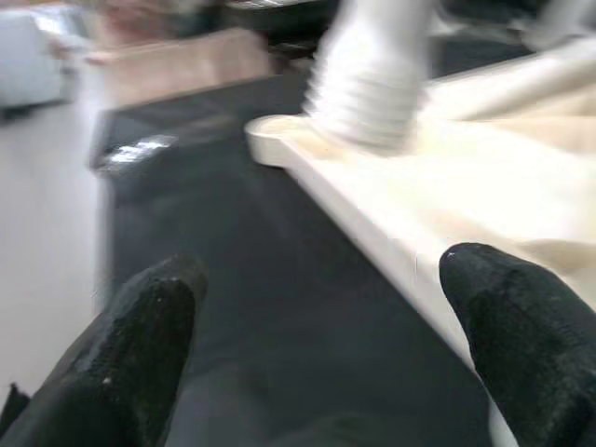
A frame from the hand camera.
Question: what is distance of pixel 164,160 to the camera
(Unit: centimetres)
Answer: 44.1

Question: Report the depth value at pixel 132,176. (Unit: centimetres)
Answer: 41.7

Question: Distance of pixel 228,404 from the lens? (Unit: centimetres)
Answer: 19.4

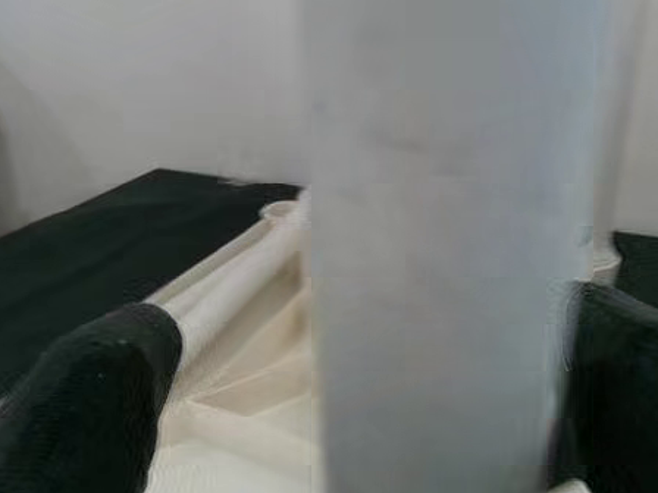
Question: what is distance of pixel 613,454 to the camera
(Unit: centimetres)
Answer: 7.3

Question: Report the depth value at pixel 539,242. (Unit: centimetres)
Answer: 6.8

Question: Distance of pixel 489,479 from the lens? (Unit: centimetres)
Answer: 7.3

